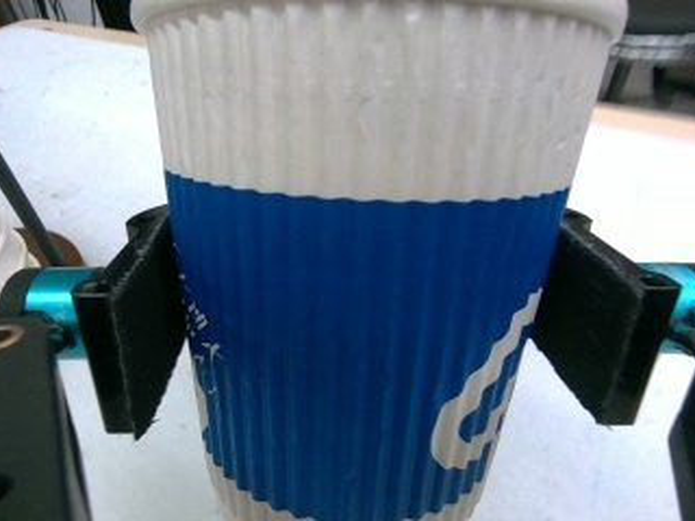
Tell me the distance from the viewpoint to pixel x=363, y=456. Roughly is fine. 75mm
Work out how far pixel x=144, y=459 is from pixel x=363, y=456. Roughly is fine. 114mm
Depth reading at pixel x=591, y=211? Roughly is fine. 245mm
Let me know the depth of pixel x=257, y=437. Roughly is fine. 78mm
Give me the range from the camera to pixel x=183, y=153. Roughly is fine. 67mm
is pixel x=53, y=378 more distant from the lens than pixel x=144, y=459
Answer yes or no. no
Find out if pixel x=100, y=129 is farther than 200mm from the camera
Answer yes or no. yes
